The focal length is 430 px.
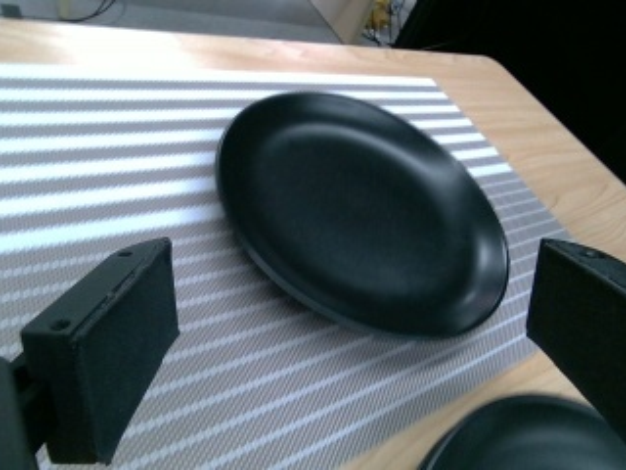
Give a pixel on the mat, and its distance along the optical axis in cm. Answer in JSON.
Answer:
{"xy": [67, 147], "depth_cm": 25.3}

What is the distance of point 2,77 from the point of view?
26.9cm

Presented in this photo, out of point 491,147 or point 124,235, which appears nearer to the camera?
point 124,235

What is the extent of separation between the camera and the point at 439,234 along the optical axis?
12.39 inches

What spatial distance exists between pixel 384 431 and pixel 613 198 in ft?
1.373

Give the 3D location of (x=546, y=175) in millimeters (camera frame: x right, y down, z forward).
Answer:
(249, -64, 449)

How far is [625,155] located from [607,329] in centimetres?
128.6

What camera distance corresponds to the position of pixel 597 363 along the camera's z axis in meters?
0.077

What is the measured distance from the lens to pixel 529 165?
1.475ft

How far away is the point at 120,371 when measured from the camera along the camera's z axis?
0.071 m

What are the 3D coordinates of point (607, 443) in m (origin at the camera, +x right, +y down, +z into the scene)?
(0.152, 0.108, 0.217)

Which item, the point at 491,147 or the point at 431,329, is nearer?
the point at 431,329

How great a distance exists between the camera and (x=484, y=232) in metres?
0.312

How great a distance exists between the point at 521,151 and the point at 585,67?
865 millimetres

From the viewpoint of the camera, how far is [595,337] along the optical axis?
77 millimetres

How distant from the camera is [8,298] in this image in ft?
0.630

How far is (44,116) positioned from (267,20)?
1516 mm

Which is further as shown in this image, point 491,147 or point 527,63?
point 527,63
